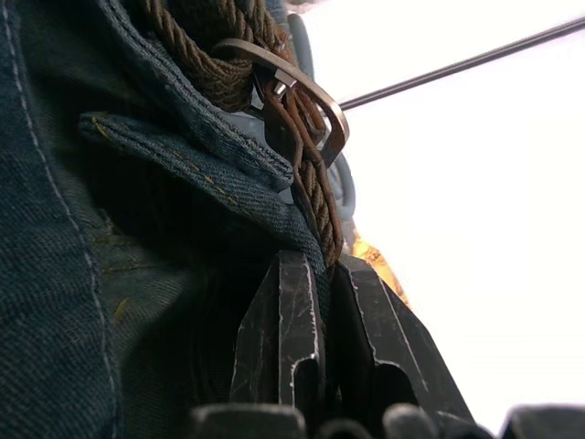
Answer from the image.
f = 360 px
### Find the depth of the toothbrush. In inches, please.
Not in the image

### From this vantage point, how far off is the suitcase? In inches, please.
Suitcase not found

